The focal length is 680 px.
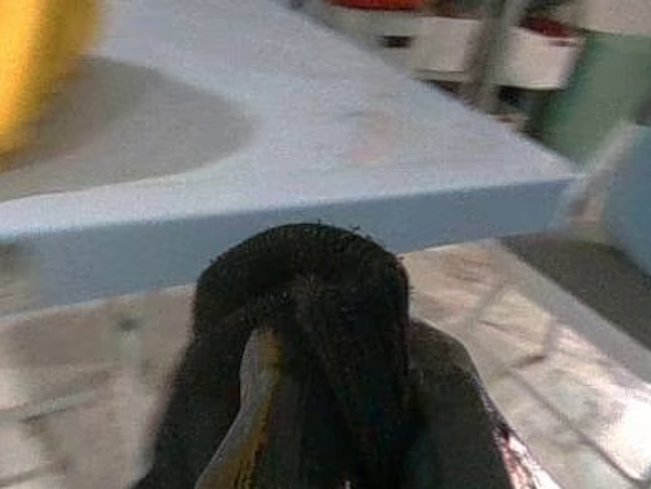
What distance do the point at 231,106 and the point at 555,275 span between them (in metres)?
0.694

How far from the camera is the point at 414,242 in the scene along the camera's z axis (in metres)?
0.445

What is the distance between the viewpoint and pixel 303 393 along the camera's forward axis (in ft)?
0.221

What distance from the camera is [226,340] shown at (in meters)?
0.096

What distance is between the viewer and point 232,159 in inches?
16.33

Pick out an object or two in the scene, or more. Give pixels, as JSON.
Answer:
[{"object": "black cloth", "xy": [305, 280]}]

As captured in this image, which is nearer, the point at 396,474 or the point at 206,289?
the point at 396,474

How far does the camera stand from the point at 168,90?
504 millimetres

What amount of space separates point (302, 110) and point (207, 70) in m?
0.101

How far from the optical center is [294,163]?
42.6cm

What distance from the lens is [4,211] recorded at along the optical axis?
0.321 meters

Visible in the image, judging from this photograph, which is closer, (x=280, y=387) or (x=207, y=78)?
(x=280, y=387)

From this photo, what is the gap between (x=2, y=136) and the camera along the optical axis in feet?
1.082

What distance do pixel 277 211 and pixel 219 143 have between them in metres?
0.087

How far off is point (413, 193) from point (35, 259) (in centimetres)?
22.3

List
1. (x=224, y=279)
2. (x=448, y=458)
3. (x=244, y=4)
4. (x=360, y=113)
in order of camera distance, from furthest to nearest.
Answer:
(x=244, y=4) > (x=360, y=113) > (x=224, y=279) > (x=448, y=458)

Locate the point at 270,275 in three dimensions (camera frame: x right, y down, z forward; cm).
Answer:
(-0.8, 0.5, 10.2)

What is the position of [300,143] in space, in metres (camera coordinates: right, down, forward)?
(-0.016, -0.066, 0.458)
